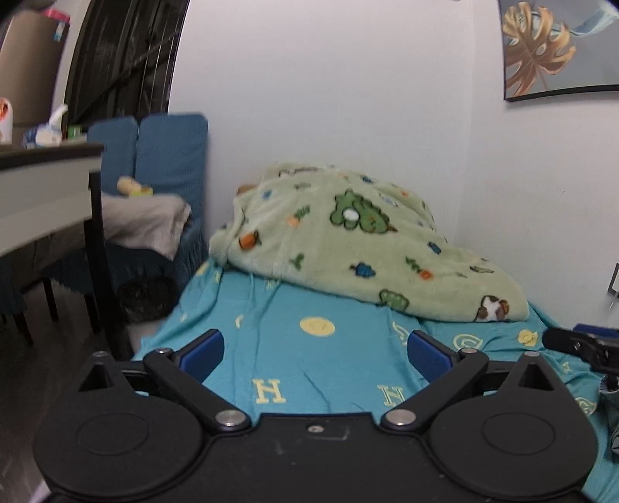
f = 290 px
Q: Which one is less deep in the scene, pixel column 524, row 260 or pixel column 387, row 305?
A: Pixel column 387, row 305.
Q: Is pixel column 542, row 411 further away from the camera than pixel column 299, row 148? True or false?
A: False.
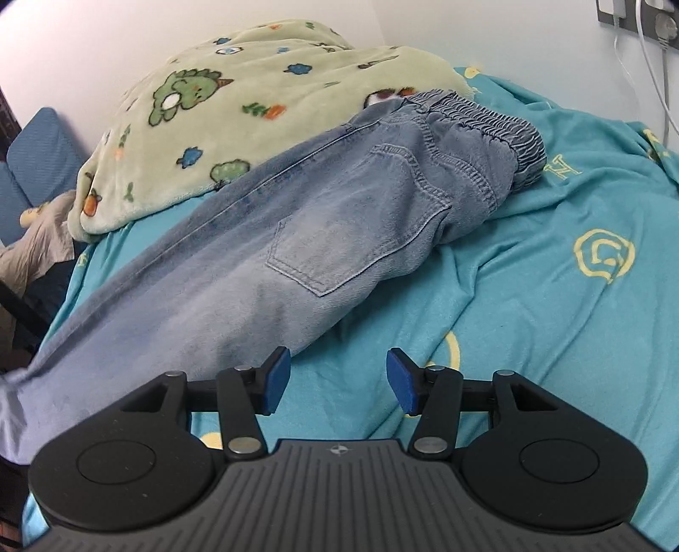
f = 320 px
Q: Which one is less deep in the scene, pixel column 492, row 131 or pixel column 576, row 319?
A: Pixel column 576, row 319.
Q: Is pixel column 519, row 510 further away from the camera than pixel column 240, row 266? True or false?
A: False.
